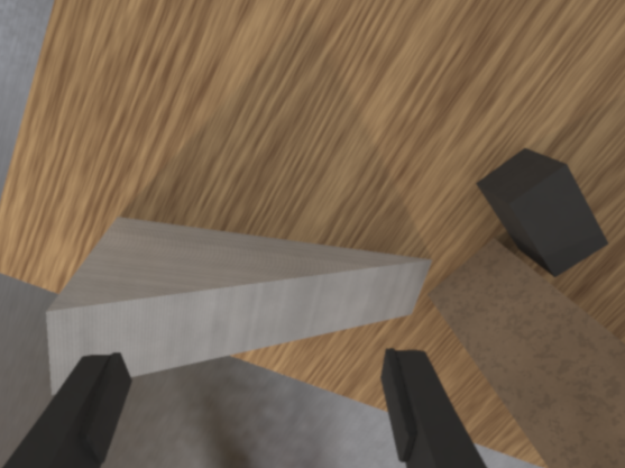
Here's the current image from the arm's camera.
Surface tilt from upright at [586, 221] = 90°
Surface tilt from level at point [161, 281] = 90°
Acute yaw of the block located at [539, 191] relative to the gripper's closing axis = 52°
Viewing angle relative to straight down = 26°
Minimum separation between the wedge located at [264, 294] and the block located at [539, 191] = 5 centimetres
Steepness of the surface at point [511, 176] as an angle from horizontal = 90°
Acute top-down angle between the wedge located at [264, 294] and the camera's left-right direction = 12°
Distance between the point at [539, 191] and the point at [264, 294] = 15 centimetres
